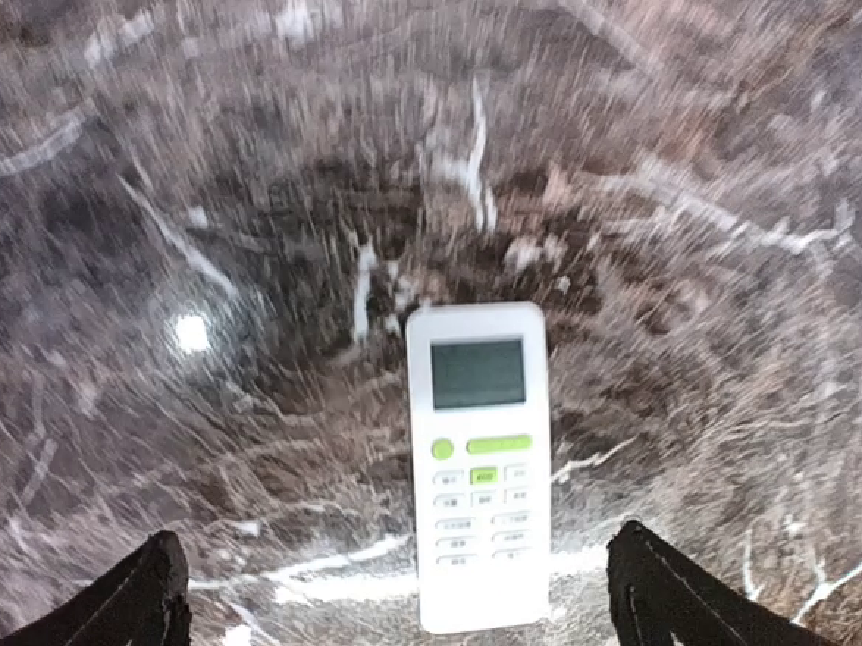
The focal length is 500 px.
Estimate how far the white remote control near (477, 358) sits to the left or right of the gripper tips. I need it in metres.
right by 0.031
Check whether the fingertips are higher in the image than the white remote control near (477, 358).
no
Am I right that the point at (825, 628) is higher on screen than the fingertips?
no
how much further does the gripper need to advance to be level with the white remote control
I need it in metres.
0.103
